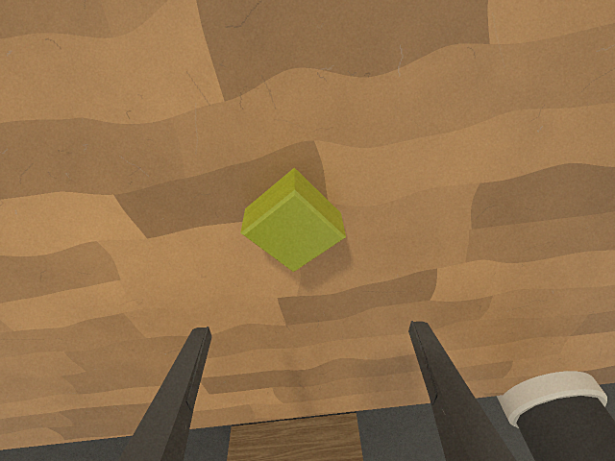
camera-to-block near (293,222) distance (cm) = 15.2
pixel (12,74) depth (cm) = 13.0
pixel (257,30) distance from viewpoint (cm) = 12.4
the block near (293,222) to pixel (572,303) dist (cm) = 22.9
depth at pixel (579,165) (cm) = 16.7
